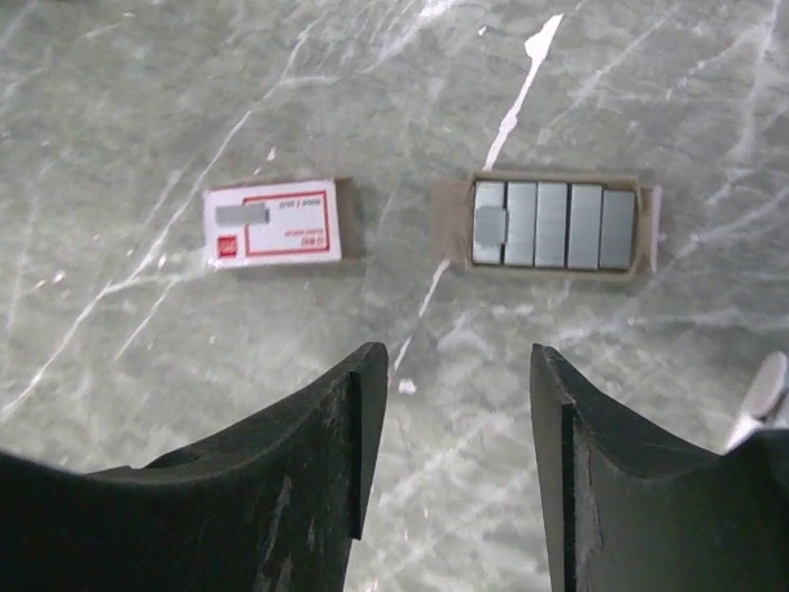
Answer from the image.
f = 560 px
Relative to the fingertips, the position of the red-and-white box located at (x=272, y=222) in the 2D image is higher.
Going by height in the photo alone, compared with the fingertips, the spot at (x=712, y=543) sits lower.
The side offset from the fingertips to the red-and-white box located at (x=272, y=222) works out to 0.089m to the left.
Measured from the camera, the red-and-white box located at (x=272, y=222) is 0.255m away.
